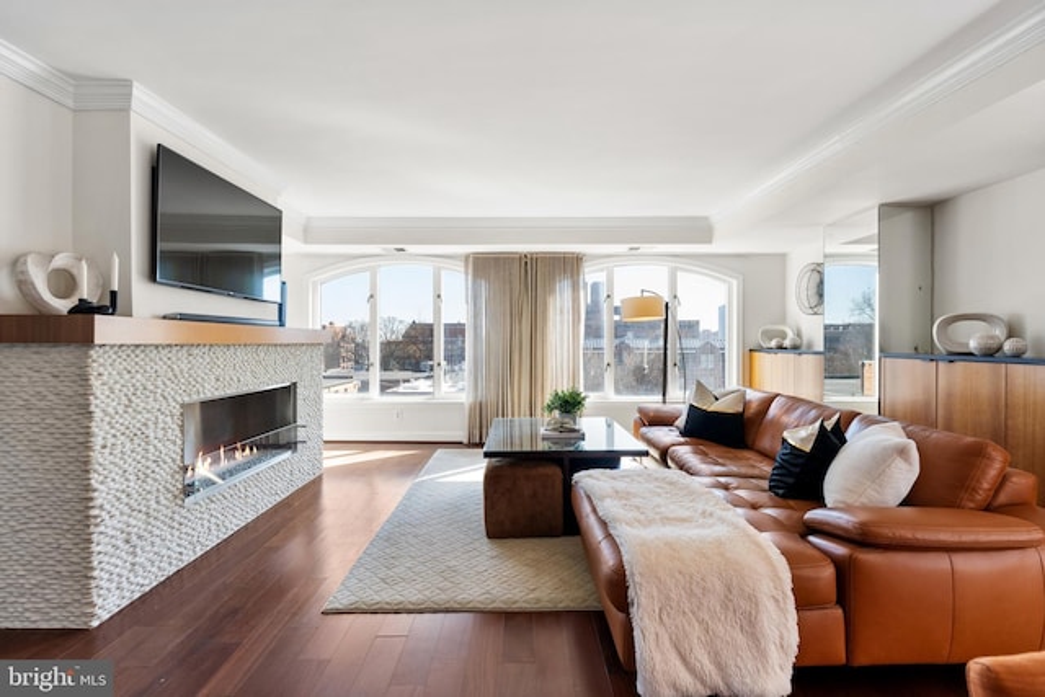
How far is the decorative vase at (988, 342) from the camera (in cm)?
317.0
